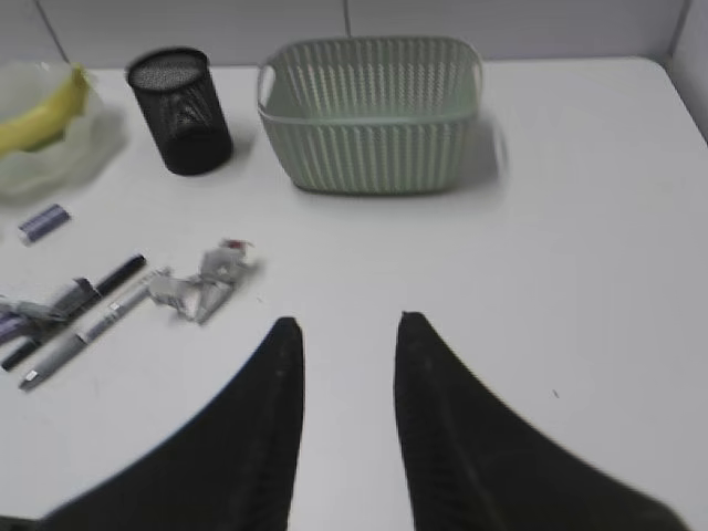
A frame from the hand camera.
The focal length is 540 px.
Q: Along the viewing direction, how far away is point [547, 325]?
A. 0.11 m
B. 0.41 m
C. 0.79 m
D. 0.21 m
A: B. 0.41 m
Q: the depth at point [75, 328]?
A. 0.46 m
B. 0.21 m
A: A. 0.46 m
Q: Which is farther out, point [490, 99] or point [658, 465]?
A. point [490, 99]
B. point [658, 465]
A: A. point [490, 99]
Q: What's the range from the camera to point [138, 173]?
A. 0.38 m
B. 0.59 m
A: B. 0.59 m
